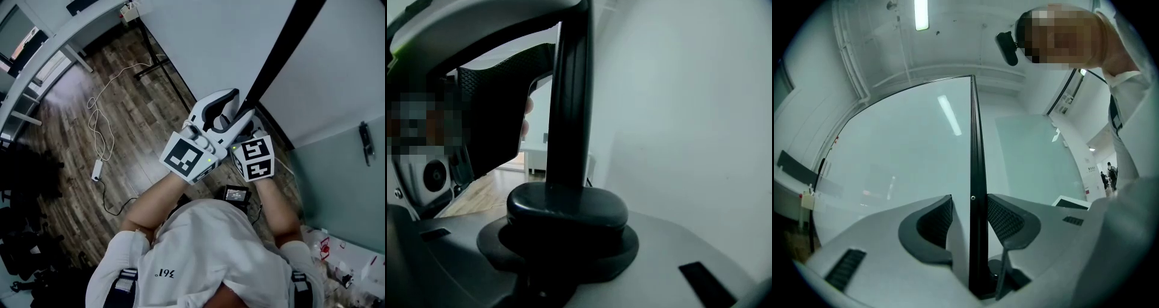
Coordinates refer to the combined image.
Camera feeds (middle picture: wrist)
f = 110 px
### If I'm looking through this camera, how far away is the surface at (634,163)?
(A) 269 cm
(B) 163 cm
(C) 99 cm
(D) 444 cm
(C) 99 cm

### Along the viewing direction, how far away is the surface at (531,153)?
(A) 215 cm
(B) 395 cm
(A) 215 cm

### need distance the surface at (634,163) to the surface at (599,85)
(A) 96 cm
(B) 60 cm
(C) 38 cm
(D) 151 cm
(D) 151 cm

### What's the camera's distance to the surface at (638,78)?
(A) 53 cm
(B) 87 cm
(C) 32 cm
(B) 87 cm

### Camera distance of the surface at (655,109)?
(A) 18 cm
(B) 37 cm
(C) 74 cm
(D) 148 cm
(C) 74 cm

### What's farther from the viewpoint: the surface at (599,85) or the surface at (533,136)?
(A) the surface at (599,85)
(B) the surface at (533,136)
(B) the surface at (533,136)

